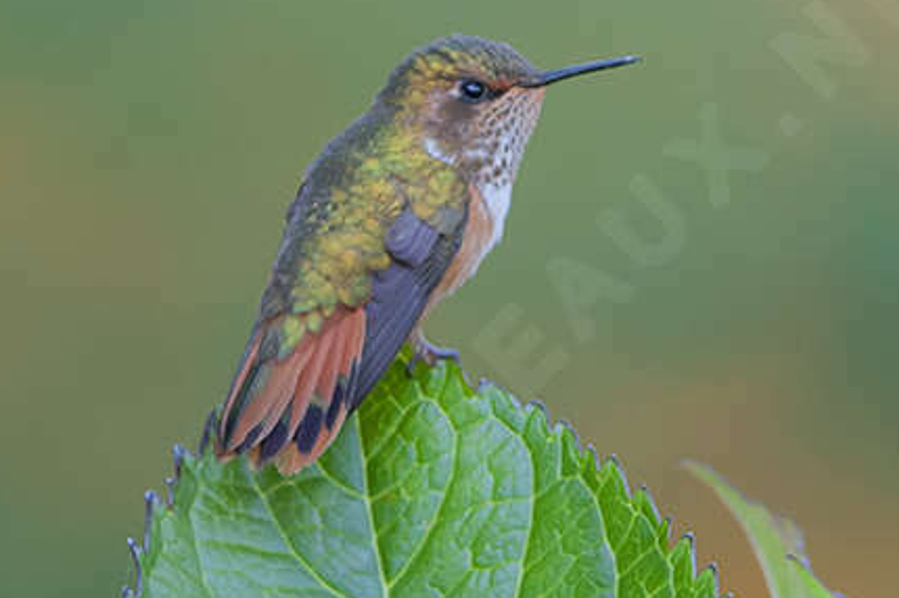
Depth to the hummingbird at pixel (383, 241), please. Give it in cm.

34.3 cm

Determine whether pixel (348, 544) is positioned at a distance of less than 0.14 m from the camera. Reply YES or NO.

NO

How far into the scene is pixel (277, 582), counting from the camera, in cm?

27.5 cm

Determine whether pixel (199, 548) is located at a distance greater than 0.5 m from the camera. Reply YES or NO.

NO

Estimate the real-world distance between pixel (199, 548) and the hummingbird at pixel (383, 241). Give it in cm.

7.4 cm

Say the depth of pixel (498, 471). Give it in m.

0.276 m

